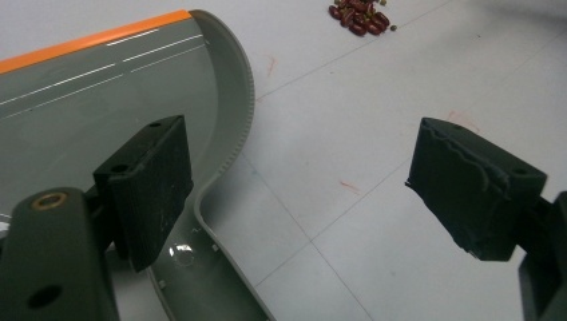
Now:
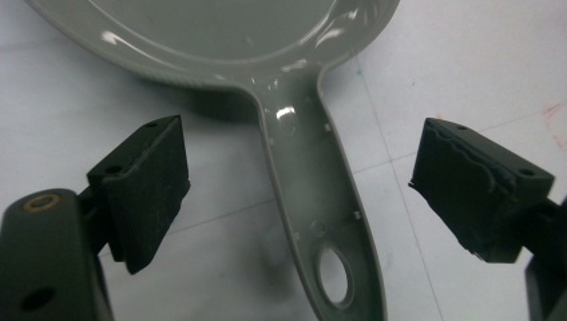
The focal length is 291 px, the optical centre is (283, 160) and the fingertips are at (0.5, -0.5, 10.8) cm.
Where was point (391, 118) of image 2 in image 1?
[297, 201]
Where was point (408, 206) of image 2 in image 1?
[343, 279]
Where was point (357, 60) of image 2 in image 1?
[249, 162]
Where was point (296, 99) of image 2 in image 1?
[184, 232]
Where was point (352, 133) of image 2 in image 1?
[265, 229]
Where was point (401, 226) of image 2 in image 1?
[345, 303]
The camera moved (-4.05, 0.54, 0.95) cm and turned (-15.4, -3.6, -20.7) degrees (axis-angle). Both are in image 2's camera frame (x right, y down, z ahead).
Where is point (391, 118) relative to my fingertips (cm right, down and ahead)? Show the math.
Match in image 1: (297, 201)
Lens distortion: small
Without the rotation = (297, 201) rotated by (15.4, 3.6, 20.7) degrees = (314, 130)
Disparity in x = 314 − 391 = -77 px
Pixels from centre = 314 − 283 = 31 px
Depth = (focal length × move right − pixels from centre × move ahead) / disparity = (291 × (-4.05) − 31 × 0.95) / (-77) = (-1178.55 − 29.45) / (-77) = -1208 / (-77) = 15.7 cm
Right of the camera = (x − centre x) × depth / focal length = (391 − 283) × 15.7 / 291 = 5.8 cm
Down from the camera = (y − centre y) × depth / focal length = (118 − 160) × 15.7 / 291 = -2.3 cm
From the fingertips = (right, down, depth) − fingertips = (5.8, -2.3, 15.7) − (0.5, -0.5, 10.8) = (5.3, -1.8, 4.9) cm
Between the fingers? no
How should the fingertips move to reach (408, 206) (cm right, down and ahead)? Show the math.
Match in image 1: (343, 279)
Lens distortion: small
Without the rotation = (343, 279) rotated by (15.4, 3.6, 20.7) degrees = (327, 213)
Disparity in x = 327 − 408 = -81 px
Pixels from centre = 327 − 283 = 44 px
Depth = (focal length × move right − pixels from centre × move ahead) / disparity = (291 × (-4.05) − 44 × 0.95) / (-81) = (-1178.55 − 41.8) / (-81) = -1220.35 / (-81) = 15.1 cm
Right of the camera = (x − centre x) × depth / focal length = (408 − 283) × 15.1 / 291 = 6.5 cm
Down from the camera = (y − centre y) × depth / focal length = (206 − 160) × 15.1 / 291 = 2.4 cm
From the fingertips = (right, down, depth) − fingertips = (6.5, 2.4, 15.1) − (0.5, -0.5, 10.8) = (6.0, 2.9, 4.3) cm
Between the fingers? no
